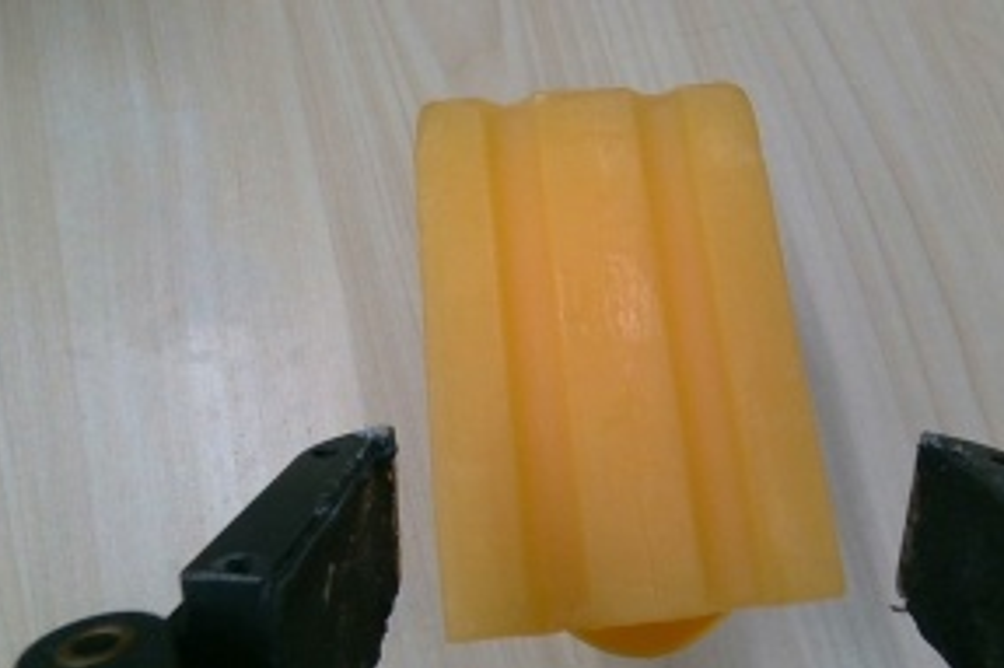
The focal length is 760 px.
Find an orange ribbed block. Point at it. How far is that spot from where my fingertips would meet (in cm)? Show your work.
Where the fingertips would meet: pixel (636, 463), depth: about 11.2 cm
Orange ribbed block: pixel (634, 515), depth: about 13.4 cm
Forward = object depth - fingertip depth = 13.4 - 11.2 = 2.2 cm
Right of the fingertips: about 0.2 cm
Down from the fingertips: about 1.0 cm
Distance = sqrt(forward^2 + right^2 + down^2) = sqrt(2.2^2 + 0.2^2 + 1.0^2) = 2.4 cm
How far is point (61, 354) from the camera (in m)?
0.231
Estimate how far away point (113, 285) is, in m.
0.237
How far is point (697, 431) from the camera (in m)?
0.139
